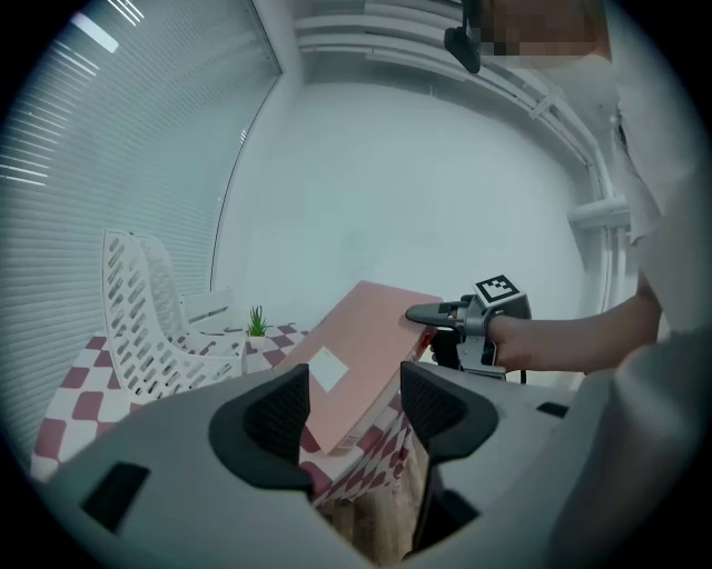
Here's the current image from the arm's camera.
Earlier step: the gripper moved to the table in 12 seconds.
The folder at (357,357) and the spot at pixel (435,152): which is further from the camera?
spot at pixel (435,152)
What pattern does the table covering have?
Checkered
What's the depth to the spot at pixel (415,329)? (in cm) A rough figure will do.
27
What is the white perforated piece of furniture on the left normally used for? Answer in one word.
Sitting
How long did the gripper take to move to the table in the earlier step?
The gripper took 12 seconds to move to the table.
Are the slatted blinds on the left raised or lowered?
The blinds are lowered.
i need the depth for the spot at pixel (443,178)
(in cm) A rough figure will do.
94
